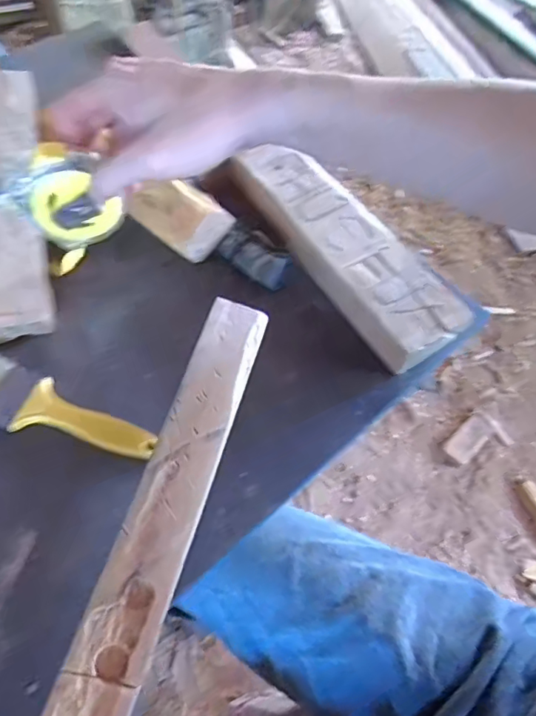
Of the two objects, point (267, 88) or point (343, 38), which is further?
point (343, 38)

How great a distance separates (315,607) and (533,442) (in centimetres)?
91.9

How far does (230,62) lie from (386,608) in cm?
171.2

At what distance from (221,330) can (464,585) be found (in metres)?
0.34

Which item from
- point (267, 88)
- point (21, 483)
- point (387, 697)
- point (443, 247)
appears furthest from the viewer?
point (443, 247)

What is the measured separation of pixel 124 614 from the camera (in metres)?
0.28

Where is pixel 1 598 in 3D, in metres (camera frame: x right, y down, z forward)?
(-0.172, 0.155, 0.336)

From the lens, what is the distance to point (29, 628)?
326 millimetres

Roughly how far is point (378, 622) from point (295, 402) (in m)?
0.20

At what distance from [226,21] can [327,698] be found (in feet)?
5.12

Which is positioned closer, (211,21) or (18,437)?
(18,437)

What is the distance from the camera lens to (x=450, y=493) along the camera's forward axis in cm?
112.8

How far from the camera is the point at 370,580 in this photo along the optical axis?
0.47 m

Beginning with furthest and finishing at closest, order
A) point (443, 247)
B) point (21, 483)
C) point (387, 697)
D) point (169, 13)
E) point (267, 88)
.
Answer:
point (443, 247), point (169, 13), point (387, 697), point (21, 483), point (267, 88)

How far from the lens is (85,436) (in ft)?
1.26

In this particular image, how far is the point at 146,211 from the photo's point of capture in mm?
455

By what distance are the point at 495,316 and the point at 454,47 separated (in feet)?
3.43

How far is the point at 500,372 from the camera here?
131.5 cm

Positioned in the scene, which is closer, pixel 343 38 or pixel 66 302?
pixel 66 302

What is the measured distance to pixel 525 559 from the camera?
41.56 inches

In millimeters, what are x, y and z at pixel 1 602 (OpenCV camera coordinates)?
(-171, 157, 335)

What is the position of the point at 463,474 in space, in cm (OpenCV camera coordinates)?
(42.8, 25.5, 114.1)

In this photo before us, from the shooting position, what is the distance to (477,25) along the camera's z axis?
79.95 inches
